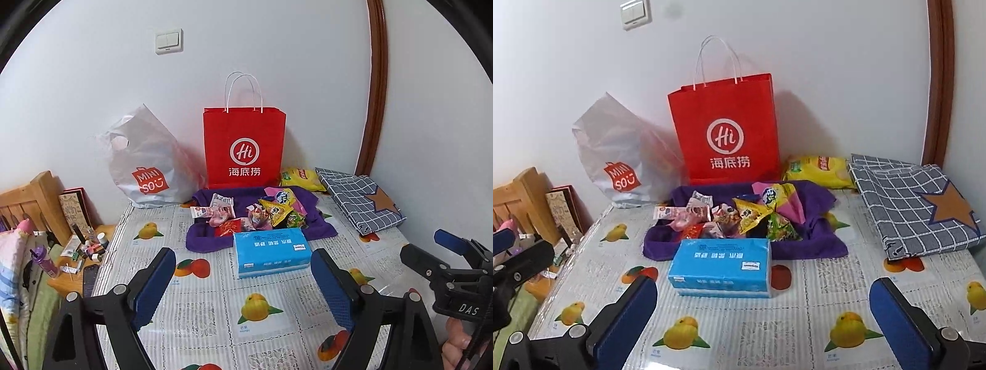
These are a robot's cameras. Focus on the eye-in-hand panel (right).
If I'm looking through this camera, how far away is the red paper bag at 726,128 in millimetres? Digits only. 525
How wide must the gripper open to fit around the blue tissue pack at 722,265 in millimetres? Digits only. 94
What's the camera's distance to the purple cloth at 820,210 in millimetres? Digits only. 504
